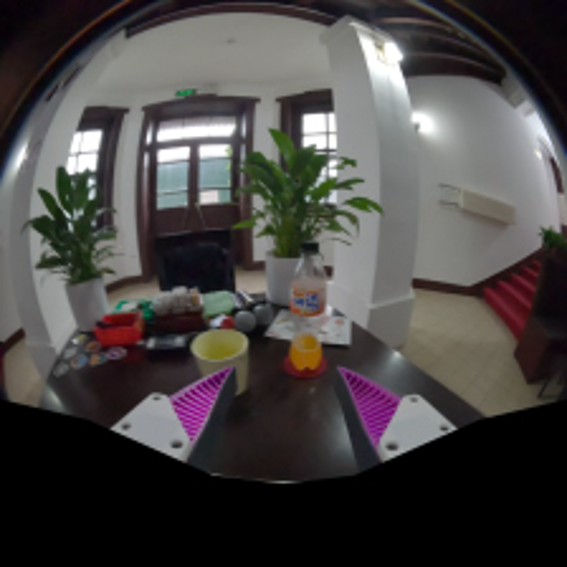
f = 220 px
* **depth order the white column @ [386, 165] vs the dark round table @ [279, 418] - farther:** white column
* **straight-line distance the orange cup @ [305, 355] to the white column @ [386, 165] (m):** 1.30
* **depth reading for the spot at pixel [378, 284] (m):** 1.40
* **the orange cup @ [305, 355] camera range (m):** 0.44
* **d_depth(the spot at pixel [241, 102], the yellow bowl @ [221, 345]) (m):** 2.54
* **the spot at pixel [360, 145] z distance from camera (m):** 1.23
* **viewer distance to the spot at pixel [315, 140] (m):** 3.43
